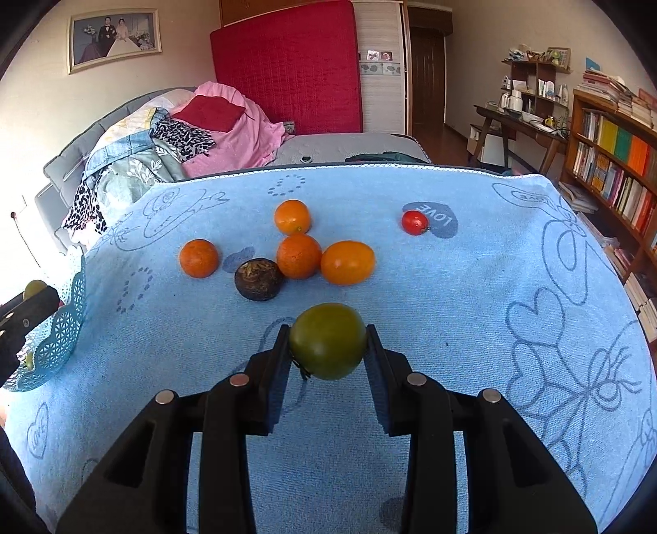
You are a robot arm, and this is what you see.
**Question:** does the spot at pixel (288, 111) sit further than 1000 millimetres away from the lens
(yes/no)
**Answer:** yes

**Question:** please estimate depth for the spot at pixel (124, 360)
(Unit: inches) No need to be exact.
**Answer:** 6 inches

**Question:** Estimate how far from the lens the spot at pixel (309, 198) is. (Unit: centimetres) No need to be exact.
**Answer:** 32 centimetres

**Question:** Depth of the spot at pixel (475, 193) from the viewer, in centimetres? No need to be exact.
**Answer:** 30 centimetres

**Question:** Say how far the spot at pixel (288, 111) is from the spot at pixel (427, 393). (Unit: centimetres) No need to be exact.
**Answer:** 311 centimetres

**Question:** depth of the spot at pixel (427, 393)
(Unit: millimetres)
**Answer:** 66 millimetres

